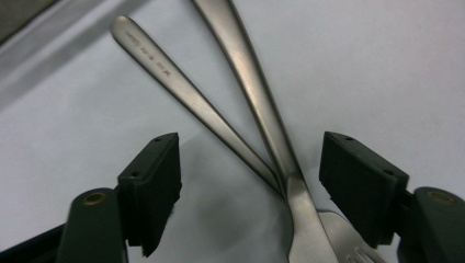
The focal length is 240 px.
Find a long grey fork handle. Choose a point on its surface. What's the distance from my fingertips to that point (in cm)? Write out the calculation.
Where the fingertips would meet: pixel (252, 147), depth: about 11.4 cm
Long grey fork handle: pixel (136, 42), depth: about 11.3 cm
Forward = object depth - fingertip depth = 11.3 - 11.4 = -0.1 cm
Right of the fingertips: about -5.5 cm
Down from the fingertips: about -5.0 cm
Total distance = sqrt(forward^2 + right^2 + down^2) = sqrt((-0.1)^2 + (-5.5)^2 + (-5.0)^2) = 7.4 cm
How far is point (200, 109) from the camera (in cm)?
11.3
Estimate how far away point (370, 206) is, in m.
0.069
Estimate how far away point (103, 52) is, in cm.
11.4
